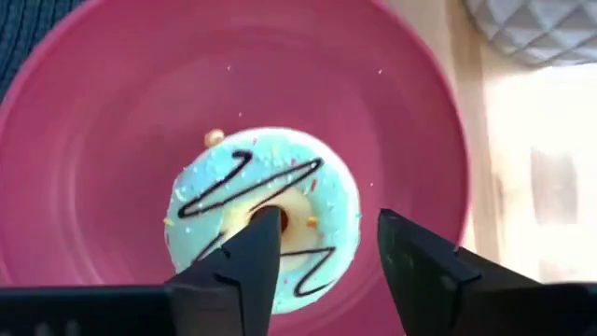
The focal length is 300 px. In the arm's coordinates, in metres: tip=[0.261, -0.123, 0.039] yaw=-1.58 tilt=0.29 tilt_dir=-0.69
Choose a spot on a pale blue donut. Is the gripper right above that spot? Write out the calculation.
Pale blue donut: pixel (264, 207)
Where the gripper would land: (330, 220)
Error right in the image ≈ -0.023 m
Error up in the image ≈ 0.006 m
Image right, in the arm's axes = (cos(yaw), sin(yaw)) = (cos(-1.58), sin(-1.58)) = (-0.009, -1.000)
Image up, in the arm's axes = (-sin(yaw), cos(yaw)) = (1.000, -0.009)
Move = error right × image right + error up × image up = -0.023 × (-0.009, -1.000) + 0.006 × (1.000, -0.009) = (0.006, 0.023) m
Target = tip + move = (0.261, -0.123) + (0.006, 0.023) = (0.267, -0.100) m
Distance to move = √(0.006² + 0.023²) = 0.024 m
Lined up (within 0.02 m)? 0.024 ≥ 0.02, so no
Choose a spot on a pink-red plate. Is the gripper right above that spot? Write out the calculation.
Pink-red plate: pixel (103, 140)
Where the gripper would land: (330, 220)
Error right in the image ≈ -0.088 m
Error up in the image ≈ 0.028 m
Image right, in the arm's axes = (cos(yaw), sin(yaw)) = (cos(-1.58), sin(-1.58)) = (-0.009, -1.000)
Image up, in the arm's axes = (-sin(yaw), cos(yaw)) = (1.000, -0.009)
Move = error right × image right + error up × image up = -0.088 × (-0.009, -1.000) + 0.028 × (1.000, -0.009) = (0.029, 0.088) m
Target = tip + move = (0.261, -0.123) + (0.029, 0.088) = (0.290, -0.035) m
Distance to move = √(0.029² + 0.088²) = 0.093 m
Lined up (within 0.02 m)? 0.093 ≥ 0.02, so no
